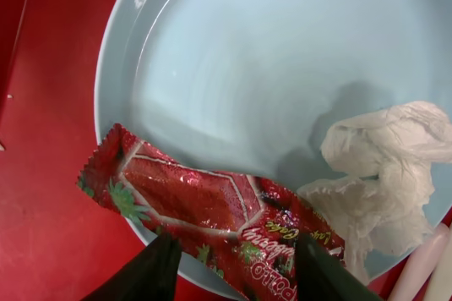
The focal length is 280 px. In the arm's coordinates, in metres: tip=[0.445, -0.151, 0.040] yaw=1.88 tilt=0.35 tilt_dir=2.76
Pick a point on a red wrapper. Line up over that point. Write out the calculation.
Red wrapper: pixel (212, 199)
Going straight down, the gripper lands at: (226, 227)
Error right in the picture ≈ -0.006 m
Error up in the picture ≈ 0.011 m
Picture right, in the arm's axes = (cos(yaw), sin(yaw)) = (cos(1.88), sin(1.88)) = (-0.304, 0.953)
Picture up, in the arm's axes = (-sin(yaw), cos(yaw)) = (-0.953, -0.304)
Move = error right × picture right + error up × picture up = -0.006 × (-0.304, 0.953) + 0.011 × (-0.953, -0.304) = (-0.009, -0.009) m
Goal = tip + move = (0.445, -0.151) + (-0.009, -0.009) = (0.436, -0.160) m
Length of the move = √((-0.009)² + (-0.009)²) = 0.013 m
Already lined up (within 0.02 m)? 0.013 < 0.02, so yes
